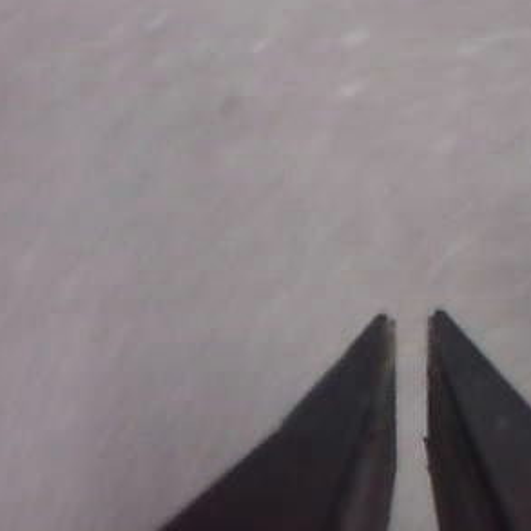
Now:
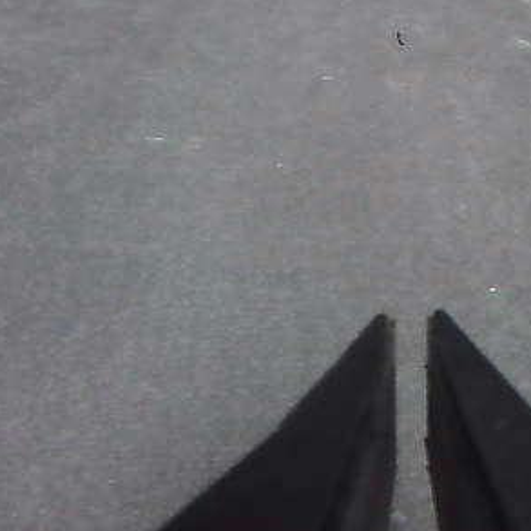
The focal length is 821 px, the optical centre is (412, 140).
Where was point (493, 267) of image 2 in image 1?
[338, 343]
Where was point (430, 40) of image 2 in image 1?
[259, 104]
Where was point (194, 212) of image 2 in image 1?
[34, 348]
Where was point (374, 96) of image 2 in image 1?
[207, 179]
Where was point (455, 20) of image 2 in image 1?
[283, 77]
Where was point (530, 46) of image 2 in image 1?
[357, 93]
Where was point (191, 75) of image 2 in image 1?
[14, 190]
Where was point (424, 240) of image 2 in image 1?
[270, 328]
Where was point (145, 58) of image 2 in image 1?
out of view
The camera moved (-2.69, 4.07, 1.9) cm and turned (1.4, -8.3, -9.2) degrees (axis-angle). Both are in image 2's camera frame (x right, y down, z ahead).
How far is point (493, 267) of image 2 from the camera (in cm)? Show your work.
Match in image 1: (338, 343)
Lens distortion: small
Without the rotation = (338, 343) rotated by (-1.4, 8.3, 9.2) degrees = (423, 358)
Parallax in y = 358 - 267 = 91 px
Pixels from centre = 358 - 140 = 218 px
Depth = (focal length * move down - pixels from centre * move ahead) / parallax = (821 * 4.07 - 218 * 1.9) / 91 = (3341.47 - 414.2) / 91 = 2927.27 / 91 = 32.2 cm
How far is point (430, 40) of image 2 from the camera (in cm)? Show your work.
Match in image 1: (259, 104)
Lens distortion: small
Without the rotation = (259, 104) rotated by (-1.4, 8.3, 9.2) degrees = (385, 110)
Parallax in y = 110 - 40 = 70 px
Pixels from centre = 110 - 140 = -30 px
Depth = (focal length * move down - pixels from centre * move ahead) / parallax = (821 * 4.07 - (-30) * 1.9) / 70 = (3341.47 - (-57)) / 70 = 3398.47 / 70 = 48.5 cm
